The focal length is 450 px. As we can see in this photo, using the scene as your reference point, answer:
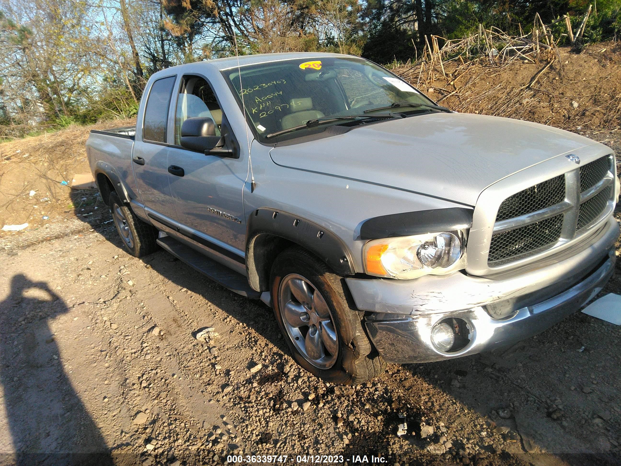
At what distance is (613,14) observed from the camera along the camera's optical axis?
9.31 m

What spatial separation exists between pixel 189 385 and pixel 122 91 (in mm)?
14492

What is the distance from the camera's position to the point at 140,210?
184 inches

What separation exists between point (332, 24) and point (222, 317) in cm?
1675

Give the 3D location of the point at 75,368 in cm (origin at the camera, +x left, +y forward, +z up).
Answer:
(176, 334, -101)

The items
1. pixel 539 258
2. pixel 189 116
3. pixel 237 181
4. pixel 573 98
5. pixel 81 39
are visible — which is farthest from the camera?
pixel 81 39

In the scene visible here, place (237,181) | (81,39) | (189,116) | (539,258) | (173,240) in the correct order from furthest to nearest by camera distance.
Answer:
(81,39)
(173,240)
(189,116)
(237,181)
(539,258)

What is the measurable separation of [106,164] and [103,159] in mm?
103

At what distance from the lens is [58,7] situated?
1488 centimetres

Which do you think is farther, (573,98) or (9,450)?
(573,98)

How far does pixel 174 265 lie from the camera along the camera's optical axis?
16.7 feet

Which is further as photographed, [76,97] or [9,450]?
[76,97]

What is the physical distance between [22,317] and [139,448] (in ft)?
7.95

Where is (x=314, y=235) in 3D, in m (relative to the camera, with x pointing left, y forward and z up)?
(-0.02, 2.30, -0.01)

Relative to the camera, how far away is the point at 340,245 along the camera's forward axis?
219 cm

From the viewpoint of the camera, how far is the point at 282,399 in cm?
276

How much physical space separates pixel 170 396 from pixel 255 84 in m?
2.21

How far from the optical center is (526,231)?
7.12 ft

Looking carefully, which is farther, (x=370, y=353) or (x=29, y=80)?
(x=29, y=80)

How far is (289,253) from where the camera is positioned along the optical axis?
8.51ft

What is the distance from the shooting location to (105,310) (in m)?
4.21

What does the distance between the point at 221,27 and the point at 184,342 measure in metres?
15.6

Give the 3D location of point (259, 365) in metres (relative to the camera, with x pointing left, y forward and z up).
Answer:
(0.35, 3.10, -0.92)
